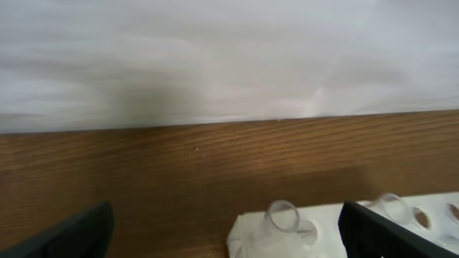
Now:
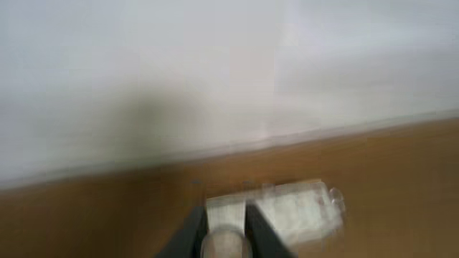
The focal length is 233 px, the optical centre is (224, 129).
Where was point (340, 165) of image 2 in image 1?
[422, 139]
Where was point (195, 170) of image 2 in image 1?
[205, 127]
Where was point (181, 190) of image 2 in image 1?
[181, 154]
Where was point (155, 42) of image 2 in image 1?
out of view
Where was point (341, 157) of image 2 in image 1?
[423, 129]
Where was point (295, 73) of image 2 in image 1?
out of view
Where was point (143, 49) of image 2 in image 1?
out of view
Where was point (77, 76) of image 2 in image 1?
out of view
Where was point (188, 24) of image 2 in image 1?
out of view
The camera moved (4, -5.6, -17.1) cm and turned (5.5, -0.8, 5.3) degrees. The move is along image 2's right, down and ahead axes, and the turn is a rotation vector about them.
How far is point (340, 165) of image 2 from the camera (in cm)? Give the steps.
In image 1: (422, 139)
Lens distortion: small
With the camera's turn undone = (422, 139) rotated by (-5.5, 0.8, -5.3) degrees = (430, 143)
Parallax in x = 430 - 340 = 90 px
Pixels from centre = 430 - 224 = 206 px
Depth = (focal length · move right - pixels from centre · move ahead) / parallax = (233 · 4 - 206 · (-17.1)) / 90 = (932 - (-3522.6)) / 90 = 4454.6 / 90 = 49.5 cm
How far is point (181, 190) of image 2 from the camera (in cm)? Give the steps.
In image 1: (181, 154)
Lens distortion: small
With the camera's turn undone = (181, 154) rotated by (-5.5, 0.8, -5.3) degrees = (187, 181)
Parallax in y = 181 - 190 = -9 px, too small to triangulate
Estimated depth ≈ 44.8 cm
